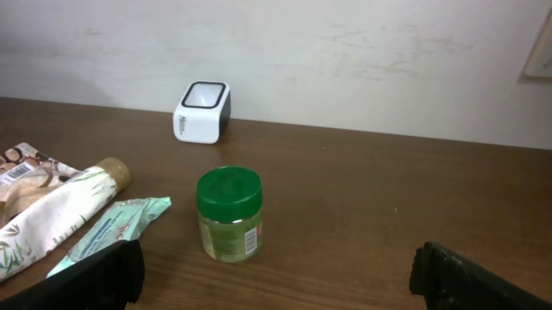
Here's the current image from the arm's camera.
Camera distance of the packet at pixel (123,222)? A rough figure will do. Answer: approximately 295 millimeters
How far forward is the jar, measured from the fingertips along where the gripper points? A rough figure will do. Answer: approximately 160 millimeters
Sideways, where's the packet at pixel (123,222) compared to the fingertips? A rough figure will do. Answer: left by 160 millimeters
